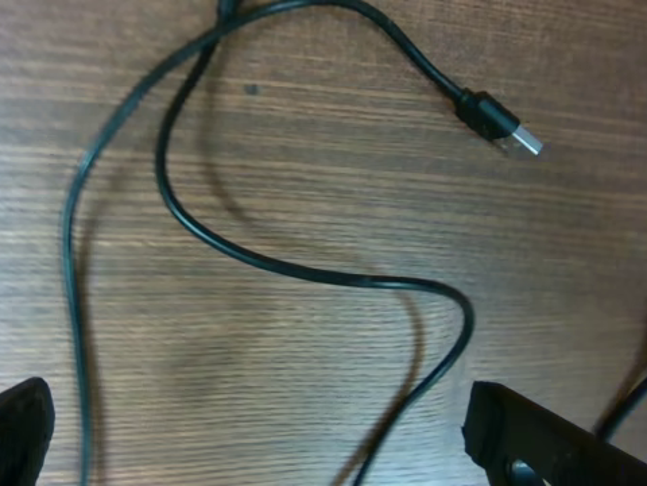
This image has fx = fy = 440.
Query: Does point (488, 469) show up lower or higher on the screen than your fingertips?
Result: lower
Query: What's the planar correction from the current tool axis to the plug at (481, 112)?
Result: right 7.3 cm / up 4.9 cm
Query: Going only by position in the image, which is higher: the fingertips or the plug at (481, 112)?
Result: the plug at (481, 112)
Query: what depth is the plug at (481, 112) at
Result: 14.9 cm
